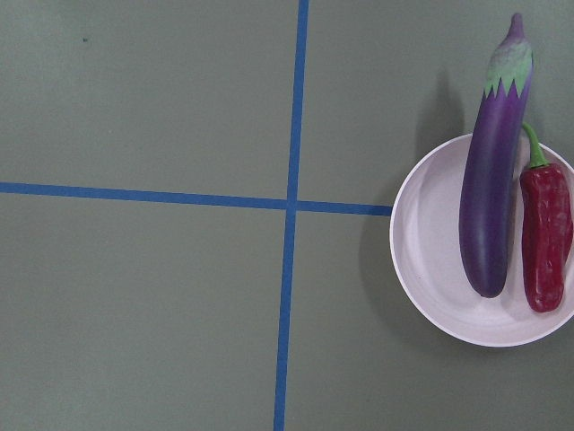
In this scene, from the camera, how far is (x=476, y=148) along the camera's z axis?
373mm

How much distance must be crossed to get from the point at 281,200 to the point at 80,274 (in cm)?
21.0

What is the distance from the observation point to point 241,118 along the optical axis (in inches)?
16.61

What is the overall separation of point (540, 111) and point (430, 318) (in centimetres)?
24.4

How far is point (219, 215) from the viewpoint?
0.415 metres

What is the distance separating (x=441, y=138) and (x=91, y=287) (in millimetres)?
380

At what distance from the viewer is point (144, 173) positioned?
1.366ft

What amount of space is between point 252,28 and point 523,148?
0.296 meters

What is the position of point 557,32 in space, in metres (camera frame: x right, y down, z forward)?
(0.284, -0.194, 0.434)

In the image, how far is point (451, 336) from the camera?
16.14 inches

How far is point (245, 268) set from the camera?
0.411 m

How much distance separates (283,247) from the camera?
413 millimetres

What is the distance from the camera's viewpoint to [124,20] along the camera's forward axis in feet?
1.402

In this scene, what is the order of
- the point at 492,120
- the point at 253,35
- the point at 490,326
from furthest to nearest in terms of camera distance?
the point at 253,35, the point at 490,326, the point at 492,120

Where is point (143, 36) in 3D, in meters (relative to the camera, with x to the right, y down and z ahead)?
(-0.148, -0.185, 0.426)

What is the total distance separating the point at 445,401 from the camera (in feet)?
1.326

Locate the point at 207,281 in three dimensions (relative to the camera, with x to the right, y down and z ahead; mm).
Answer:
(-78, 63, 410)

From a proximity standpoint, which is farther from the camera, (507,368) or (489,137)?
(507,368)

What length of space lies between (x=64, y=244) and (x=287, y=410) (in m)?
0.272

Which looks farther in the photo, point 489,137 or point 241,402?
point 241,402

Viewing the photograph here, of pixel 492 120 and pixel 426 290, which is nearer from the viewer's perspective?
pixel 492 120

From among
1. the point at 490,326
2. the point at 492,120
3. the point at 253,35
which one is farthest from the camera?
the point at 253,35

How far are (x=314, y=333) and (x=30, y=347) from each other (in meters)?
0.276
